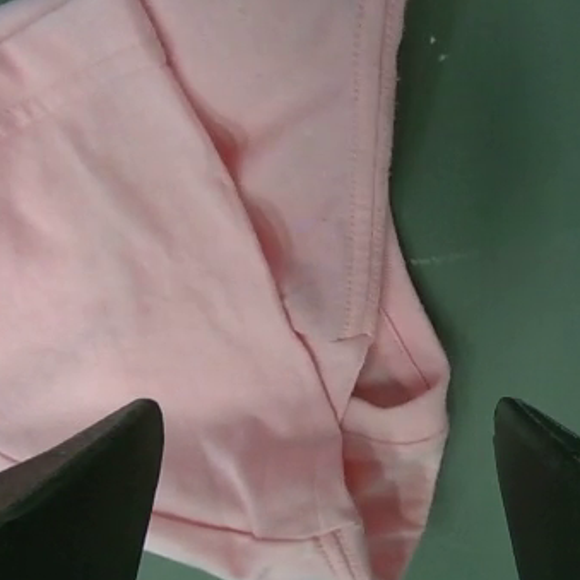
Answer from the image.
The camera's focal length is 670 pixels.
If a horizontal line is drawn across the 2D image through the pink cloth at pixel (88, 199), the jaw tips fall below it.
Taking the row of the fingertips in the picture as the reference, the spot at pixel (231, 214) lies above it.
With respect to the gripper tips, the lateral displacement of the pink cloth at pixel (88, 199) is 3.0 in left.
